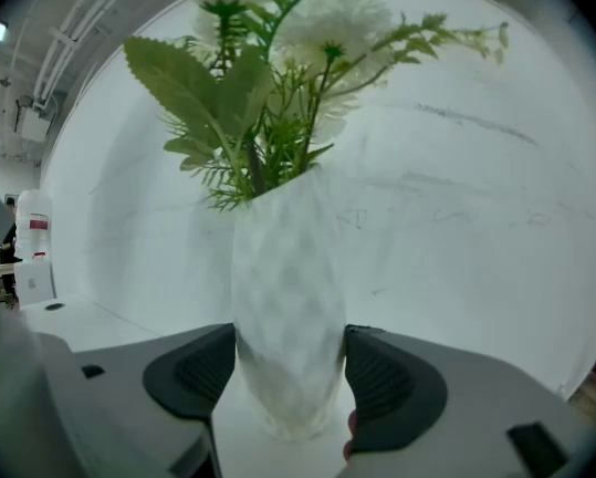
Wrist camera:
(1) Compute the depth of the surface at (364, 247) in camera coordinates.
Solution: That's 16.4 cm.
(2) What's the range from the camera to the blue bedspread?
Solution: No blue bedspread in view, so I can't say.
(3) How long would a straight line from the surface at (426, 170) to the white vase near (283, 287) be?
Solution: That's roughly 19.9 cm.
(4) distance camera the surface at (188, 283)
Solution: Estimated at 18.8 cm.
